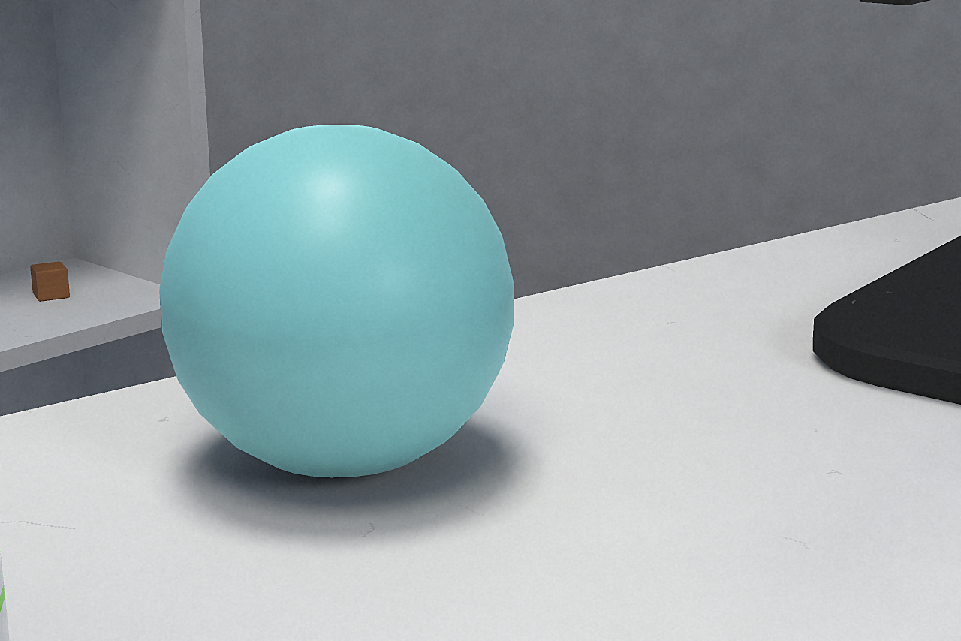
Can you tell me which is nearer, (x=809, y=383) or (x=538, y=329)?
(x=809, y=383)

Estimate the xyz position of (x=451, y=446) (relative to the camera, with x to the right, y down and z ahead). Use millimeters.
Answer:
(-6, 27, 335)

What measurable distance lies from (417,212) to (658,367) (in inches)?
4.41

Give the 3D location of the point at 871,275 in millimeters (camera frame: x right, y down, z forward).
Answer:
(113, -13, 457)

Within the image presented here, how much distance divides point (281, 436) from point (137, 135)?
81.4 cm

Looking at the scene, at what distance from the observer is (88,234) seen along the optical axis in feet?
3.739

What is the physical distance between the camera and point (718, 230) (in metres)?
2.797

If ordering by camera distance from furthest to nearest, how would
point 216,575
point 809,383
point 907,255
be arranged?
point 907,255 > point 809,383 > point 216,575

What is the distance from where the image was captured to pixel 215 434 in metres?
0.342

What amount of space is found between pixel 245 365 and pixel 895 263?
0.247m

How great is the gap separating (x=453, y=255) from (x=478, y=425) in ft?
0.216

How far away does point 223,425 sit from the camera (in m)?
0.300

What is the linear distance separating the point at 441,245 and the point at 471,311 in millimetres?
14

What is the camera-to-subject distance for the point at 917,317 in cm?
38.6

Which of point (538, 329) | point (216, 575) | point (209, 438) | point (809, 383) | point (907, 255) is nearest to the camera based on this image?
point (216, 575)

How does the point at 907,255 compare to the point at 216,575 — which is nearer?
the point at 216,575

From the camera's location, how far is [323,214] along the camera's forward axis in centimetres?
28.4

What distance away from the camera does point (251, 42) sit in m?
2.670

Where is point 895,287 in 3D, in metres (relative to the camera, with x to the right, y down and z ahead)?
(0.107, -0.008, 0.410)

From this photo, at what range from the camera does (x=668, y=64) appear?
2.705 metres

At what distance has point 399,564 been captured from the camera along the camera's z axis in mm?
283

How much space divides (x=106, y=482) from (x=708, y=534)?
0.393 ft
